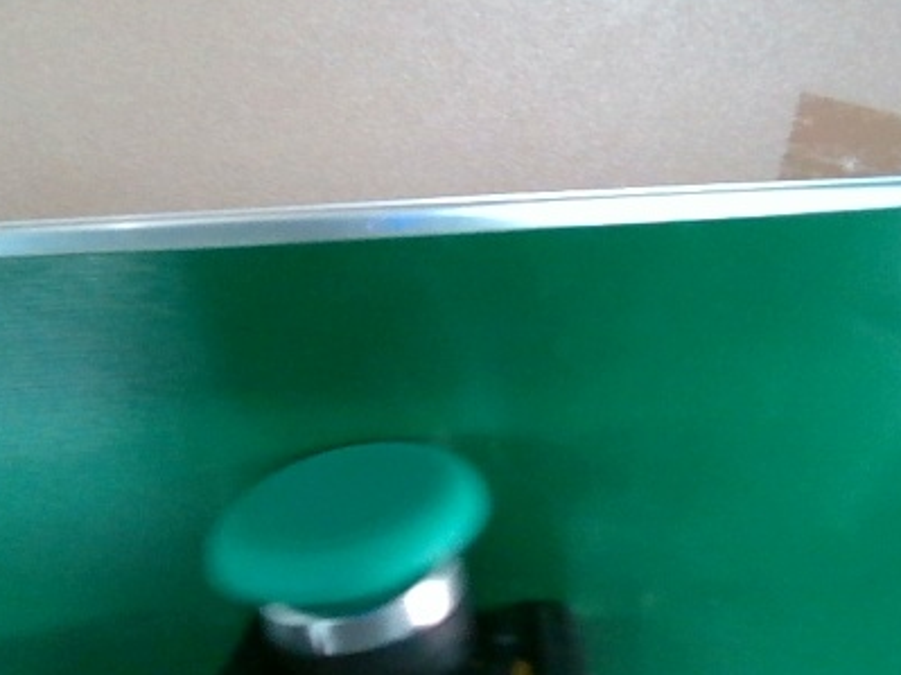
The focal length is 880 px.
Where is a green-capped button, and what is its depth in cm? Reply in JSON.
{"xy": [337, 529], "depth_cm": 13.3}
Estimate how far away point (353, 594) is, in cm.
12.6
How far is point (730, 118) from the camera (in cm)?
19.8
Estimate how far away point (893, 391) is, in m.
0.151
